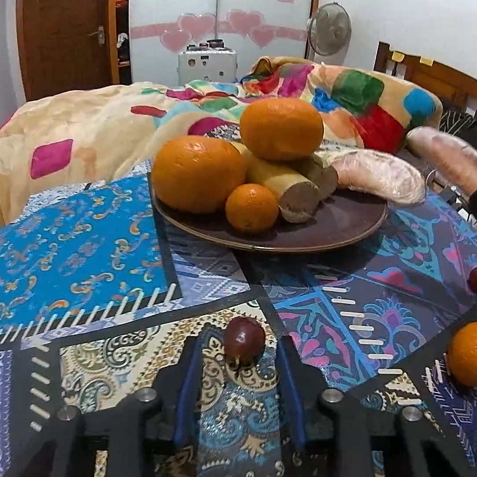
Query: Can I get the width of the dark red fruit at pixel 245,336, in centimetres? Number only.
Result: 1.9
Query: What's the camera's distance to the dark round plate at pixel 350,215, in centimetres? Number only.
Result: 19.5
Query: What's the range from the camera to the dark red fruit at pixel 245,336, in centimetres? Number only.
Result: 12.0
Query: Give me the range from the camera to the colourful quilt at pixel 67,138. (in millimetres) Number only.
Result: 392
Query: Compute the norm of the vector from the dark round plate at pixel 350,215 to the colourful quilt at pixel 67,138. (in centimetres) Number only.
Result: 51.3
